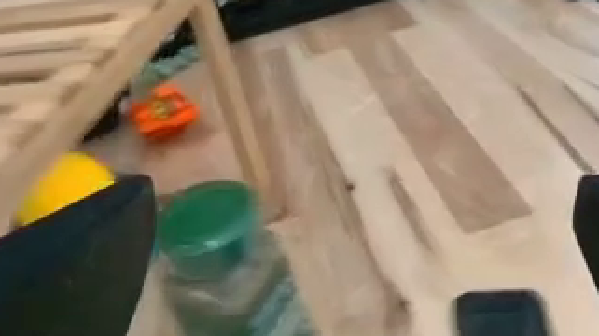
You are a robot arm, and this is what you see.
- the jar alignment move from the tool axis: Left by 3.6cm, then down by 9.6cm
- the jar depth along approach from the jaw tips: 10.1cm
